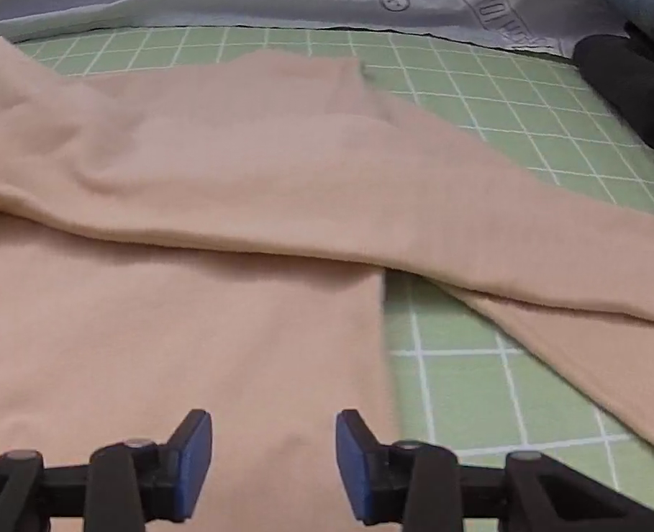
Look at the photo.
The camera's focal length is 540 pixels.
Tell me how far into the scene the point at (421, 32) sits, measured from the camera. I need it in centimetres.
45.7 cm

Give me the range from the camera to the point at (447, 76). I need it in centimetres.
39.9 cm

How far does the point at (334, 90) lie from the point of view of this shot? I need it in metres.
0.355 m

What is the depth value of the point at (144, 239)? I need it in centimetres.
23.0 cm

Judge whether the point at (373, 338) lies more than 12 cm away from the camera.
yes

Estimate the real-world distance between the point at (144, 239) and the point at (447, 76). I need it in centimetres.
27.9 cm

